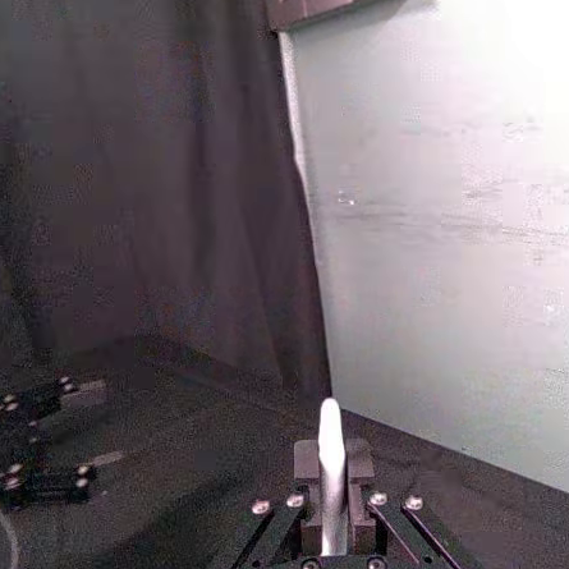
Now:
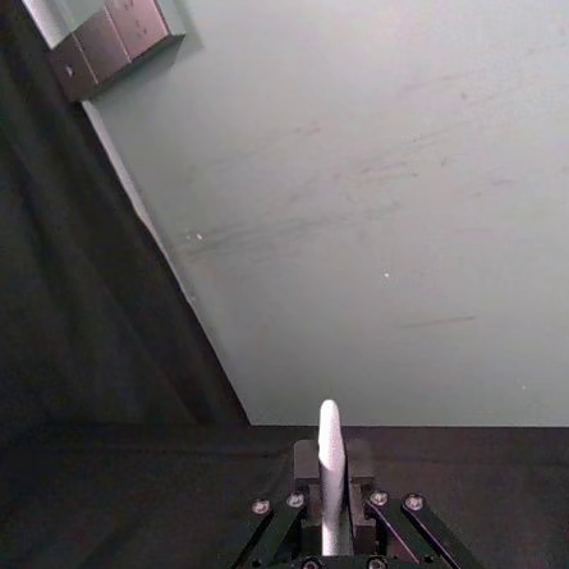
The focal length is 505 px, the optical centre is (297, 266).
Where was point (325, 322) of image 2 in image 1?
[456, 334]
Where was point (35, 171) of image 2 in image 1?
[214, 89]
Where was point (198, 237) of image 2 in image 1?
[350, 203]
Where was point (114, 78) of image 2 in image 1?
[324, 15]
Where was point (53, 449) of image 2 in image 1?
[155, 364]
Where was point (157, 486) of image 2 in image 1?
[266, 447]
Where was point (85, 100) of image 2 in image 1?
[283, 31]
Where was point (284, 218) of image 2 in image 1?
[454, 212]
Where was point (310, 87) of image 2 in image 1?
[544, 80]
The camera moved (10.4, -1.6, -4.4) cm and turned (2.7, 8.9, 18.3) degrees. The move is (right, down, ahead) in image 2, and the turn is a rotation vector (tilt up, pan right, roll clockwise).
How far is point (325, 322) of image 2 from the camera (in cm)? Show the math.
Match in image 1: (456, 334)
Lens distortion: small
Without the rotation = (456, 334) rotated by (-2.7, -8.9, -18.3) degrees = (391, 315)
Shift in x = 391 − 325 = 66 px
Pixels from centre = 391 − 297 = 94 px
Depth = (focal length × move right − pixels from centre × move ahead) / shift = (505 × 10.4 − 94 × (-4.4)) / 66 = (5252 − (-413.6)) / 66 = 5665.6 / 66 = 85.8 cm
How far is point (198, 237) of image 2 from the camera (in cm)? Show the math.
Match in image 1: (350, 203)
Lens distortion: small
Without the rotation = (350, 203) rotated by (-2.7, -8.9, -18.3) degrees = (254, 226)
Shift in x = 254 − 198 = 56 px
Pixels from centre = 254 − 297 = -43 px
Depth = (focal length × move right − pixels from centre × move ahead) / shift = (505 × 10.4 − (-43) × (-4.4)) / 56 = (5252 − 189.2) / 56 = 5062.8 / 56 = 90.4 cm
